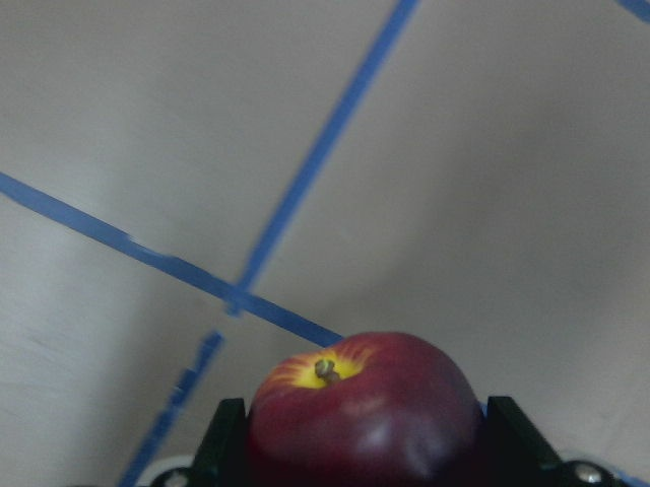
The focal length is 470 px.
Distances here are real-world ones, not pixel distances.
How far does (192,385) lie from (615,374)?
24.2 cm

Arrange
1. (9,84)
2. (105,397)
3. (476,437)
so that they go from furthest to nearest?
(105,397) > (9,84) > (476,437)

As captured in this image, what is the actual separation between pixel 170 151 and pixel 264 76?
0.197ft

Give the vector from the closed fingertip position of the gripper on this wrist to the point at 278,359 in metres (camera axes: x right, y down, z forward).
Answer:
(-0.039, 0.004, 0.094)

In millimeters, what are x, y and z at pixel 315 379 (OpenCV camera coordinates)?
(-4, 45, 156)

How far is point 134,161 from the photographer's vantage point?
0.234m

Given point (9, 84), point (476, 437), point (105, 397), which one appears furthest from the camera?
point (105, 397)

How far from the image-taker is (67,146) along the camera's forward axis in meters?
0.230

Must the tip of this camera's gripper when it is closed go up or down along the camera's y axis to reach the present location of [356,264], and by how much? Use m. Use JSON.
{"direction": "up", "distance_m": 0.047}

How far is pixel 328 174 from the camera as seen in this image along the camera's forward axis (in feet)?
0.798

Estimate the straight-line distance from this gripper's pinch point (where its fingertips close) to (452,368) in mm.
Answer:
36

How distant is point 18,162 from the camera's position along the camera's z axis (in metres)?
0.229

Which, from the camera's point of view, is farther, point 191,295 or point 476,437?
point 191,295

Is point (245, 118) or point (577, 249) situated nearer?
point (245, 118)

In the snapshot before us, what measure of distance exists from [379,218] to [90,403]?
0.593 feet

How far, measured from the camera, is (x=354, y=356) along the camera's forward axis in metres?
0.159

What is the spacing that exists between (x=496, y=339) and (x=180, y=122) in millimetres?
205

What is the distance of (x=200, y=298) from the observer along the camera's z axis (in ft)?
0.807

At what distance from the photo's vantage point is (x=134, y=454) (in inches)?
9.99

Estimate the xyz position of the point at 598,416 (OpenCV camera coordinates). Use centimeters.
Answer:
(16.0, 10.1, 27.7)

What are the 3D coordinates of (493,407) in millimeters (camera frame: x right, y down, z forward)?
(50, 49, 143)

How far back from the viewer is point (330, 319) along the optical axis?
25.4cm

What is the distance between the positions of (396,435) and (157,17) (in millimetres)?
213

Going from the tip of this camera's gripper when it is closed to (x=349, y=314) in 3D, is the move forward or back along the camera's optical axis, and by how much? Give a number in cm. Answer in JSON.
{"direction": "forward", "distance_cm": 9.4}

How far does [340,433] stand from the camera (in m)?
0.135

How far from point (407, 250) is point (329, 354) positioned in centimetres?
10.4

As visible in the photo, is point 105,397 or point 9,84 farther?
point 105,397
